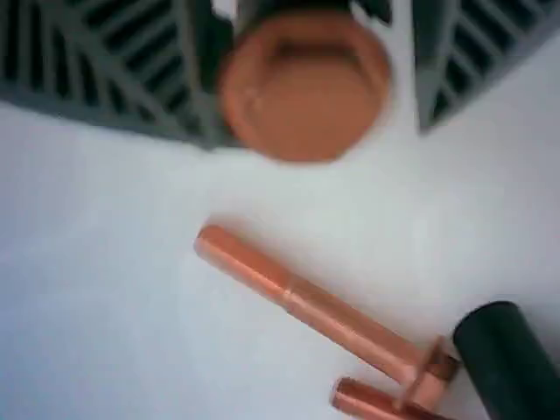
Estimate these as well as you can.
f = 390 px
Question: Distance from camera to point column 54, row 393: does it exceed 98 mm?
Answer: yes

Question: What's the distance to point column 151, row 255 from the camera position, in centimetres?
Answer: Maybe 18.8 cm.

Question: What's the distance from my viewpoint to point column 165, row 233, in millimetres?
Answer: It's 191 mm away.

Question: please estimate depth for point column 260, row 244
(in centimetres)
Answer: It's roughly 19.8 cm from the lens.

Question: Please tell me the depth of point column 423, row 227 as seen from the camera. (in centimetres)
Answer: 21.5 cm from the camera.

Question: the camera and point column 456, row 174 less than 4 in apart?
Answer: no

